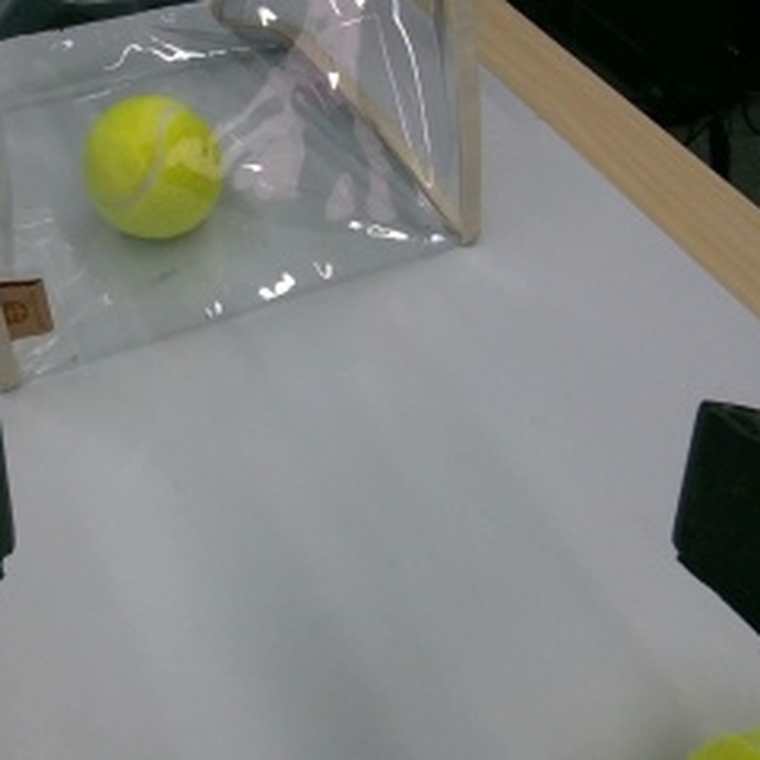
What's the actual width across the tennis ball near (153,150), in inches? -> Something like 2.4 in.
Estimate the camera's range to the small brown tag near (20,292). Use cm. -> It's roughly 26.5 cm from the lens.
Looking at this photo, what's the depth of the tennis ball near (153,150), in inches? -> Close to 12.0 in.
